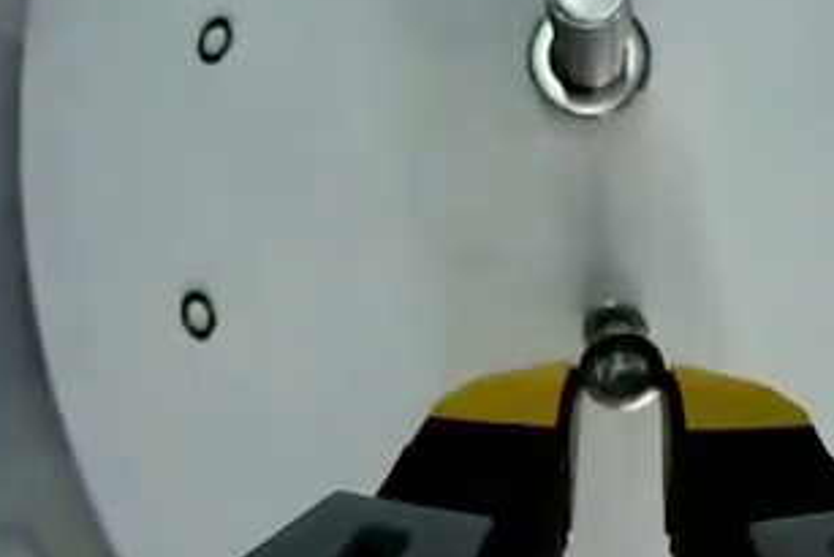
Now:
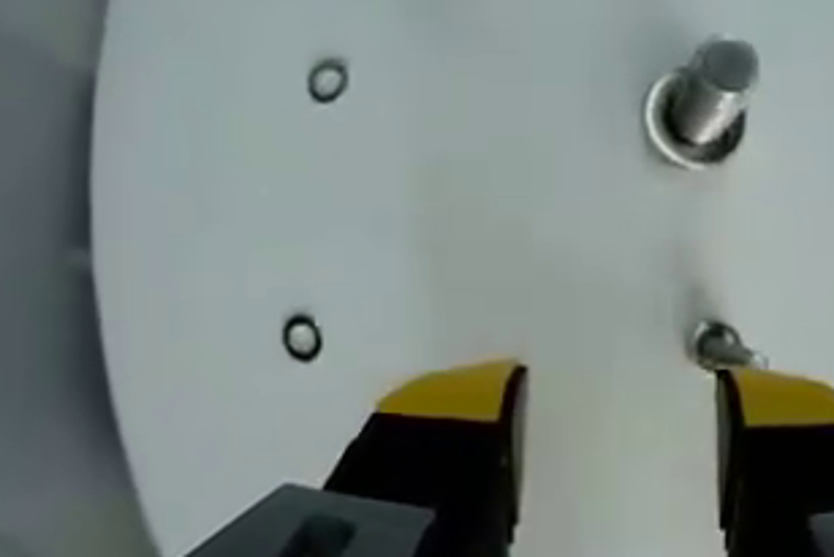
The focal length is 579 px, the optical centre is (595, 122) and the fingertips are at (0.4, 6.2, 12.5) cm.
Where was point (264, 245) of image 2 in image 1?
[164, 218]
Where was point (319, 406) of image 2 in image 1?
[221, 387]
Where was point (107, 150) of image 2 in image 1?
[34, 133]
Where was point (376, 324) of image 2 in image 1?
[269, 302]
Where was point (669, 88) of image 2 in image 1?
[549, 27]
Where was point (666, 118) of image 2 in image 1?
[553, 61]
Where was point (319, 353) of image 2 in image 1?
[214, 331]
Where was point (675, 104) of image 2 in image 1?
[558, 45]
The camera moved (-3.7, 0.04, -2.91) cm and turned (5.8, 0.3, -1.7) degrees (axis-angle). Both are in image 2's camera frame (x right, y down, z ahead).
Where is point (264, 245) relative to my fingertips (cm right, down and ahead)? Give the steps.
In image 1: (164, 218)
Lens distortion: too large to triangulate
Estimated depth ≈ 20.0 cm
Right of the camera ≈ -13.2 cm
Down from the camera ≈ 4.9 cm
Offset = (right, down, depth) - fingertips = (-13.2, 4.9, 20.0) - (0.4, 6.2, 12.5) = (-13.6, -1.3, 7.5) cm
Between the fingers? no
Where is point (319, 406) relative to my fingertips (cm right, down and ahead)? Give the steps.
In image 1: (221, 387)
Lens distortion: too large to triangulate
Estimated depth ≈ 18.3 cm
Right of the camera ≈ -10.5 cm
Down from the camera ≈ 10.8 cm
Offset = (right, down, depth) - fingertips = (-10.5, 10.8, 18.3) - (0.4, 6.2, 12.5) = (-10.9, 4.6, 5.8) cm
Between the fingers? no
